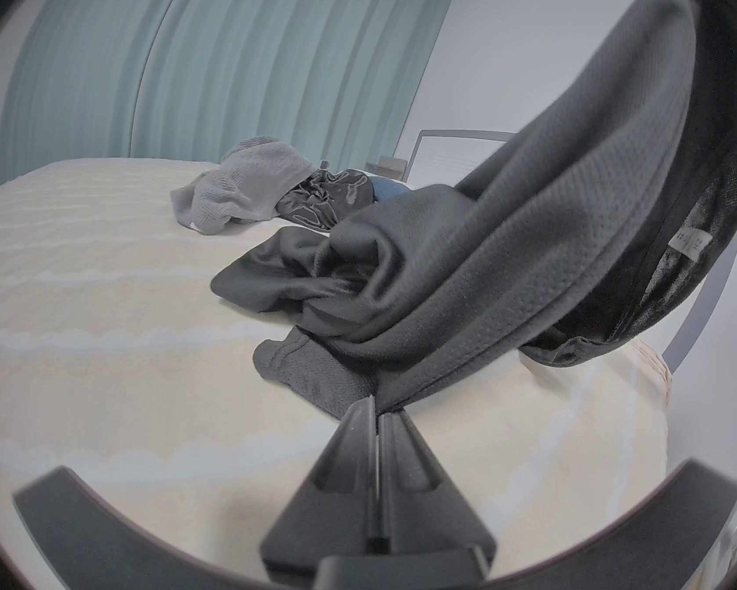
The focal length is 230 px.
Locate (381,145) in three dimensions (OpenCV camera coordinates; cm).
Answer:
(8.7, -106.4, 143.3)

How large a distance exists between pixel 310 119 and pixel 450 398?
154.7 cm

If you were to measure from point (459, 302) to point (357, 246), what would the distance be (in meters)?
0.058

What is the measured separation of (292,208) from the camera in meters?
0.350

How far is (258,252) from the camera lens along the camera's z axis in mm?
184

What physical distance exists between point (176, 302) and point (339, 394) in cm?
13.0

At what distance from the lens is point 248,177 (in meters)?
0.261

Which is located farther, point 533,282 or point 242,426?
point 242,426

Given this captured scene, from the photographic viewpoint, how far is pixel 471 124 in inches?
32.94

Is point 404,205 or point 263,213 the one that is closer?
point 404,205

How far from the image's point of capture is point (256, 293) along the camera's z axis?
138 mm

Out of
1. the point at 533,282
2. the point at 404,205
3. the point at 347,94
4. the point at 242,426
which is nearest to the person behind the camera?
the point at 533,282

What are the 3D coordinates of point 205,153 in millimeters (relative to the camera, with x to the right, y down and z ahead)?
(-946, -798, 998)

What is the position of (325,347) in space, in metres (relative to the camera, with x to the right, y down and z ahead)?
(-0.026, 0.031, 0.132)

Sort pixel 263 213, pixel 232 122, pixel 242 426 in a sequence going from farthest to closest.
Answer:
pixel 232 122 → pixel 263 213 → pixel 242 426

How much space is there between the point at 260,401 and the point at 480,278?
11.2 cm

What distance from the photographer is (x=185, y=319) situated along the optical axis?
4.88 inches

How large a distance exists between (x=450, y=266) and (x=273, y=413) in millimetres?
103

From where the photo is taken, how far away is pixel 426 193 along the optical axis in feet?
0.361

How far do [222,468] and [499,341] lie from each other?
115mm

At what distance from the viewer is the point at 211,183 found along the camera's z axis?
228 mm

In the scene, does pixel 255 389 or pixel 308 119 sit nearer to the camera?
pixel 255 389

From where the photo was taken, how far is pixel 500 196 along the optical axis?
64mm
